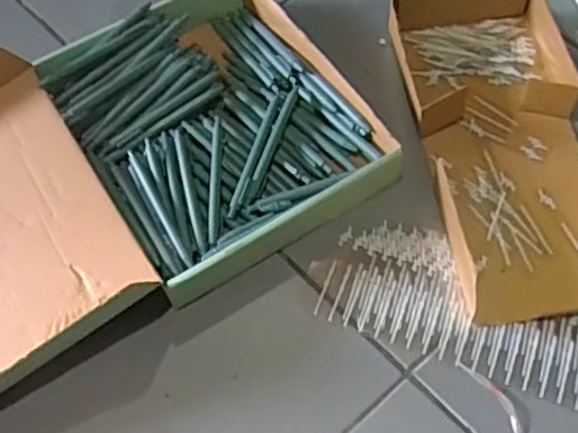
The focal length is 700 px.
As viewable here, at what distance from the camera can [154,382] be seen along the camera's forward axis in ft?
1.976

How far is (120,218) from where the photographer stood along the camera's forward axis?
0.625 metres

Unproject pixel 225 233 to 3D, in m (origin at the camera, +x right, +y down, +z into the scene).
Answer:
(-0.058, 0.015, 0.637)

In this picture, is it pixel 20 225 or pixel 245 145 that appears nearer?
pixel 20 225

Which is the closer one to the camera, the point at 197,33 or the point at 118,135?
the point at 118,135

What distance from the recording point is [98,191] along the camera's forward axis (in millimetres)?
642

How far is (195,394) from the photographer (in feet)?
1.964

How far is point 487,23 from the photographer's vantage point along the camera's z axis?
0.790 m

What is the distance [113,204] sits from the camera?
2.080 feet

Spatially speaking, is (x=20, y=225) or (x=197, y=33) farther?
(x=197, y=33)

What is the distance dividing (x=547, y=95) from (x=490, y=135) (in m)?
0.067

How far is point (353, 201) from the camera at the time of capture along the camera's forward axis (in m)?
0.669

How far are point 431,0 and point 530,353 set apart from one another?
1.225ft

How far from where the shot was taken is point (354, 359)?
60.5 cm

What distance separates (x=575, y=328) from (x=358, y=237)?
0.203 m

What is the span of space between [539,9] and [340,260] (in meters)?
0.357

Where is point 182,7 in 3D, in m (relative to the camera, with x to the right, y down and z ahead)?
(-0.115, -0.226, 0.760)

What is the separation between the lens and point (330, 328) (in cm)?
61.9

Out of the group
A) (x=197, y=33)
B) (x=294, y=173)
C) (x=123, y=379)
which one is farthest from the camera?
(x=197, y=33)

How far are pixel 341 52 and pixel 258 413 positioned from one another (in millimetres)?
412

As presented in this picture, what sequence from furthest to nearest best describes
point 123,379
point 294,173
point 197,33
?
point 197,33
point 294,173
point 123,379

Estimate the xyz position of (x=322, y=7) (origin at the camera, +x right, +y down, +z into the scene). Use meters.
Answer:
(0.038, -0.240, 0.814)

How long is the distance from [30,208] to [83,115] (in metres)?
0.115
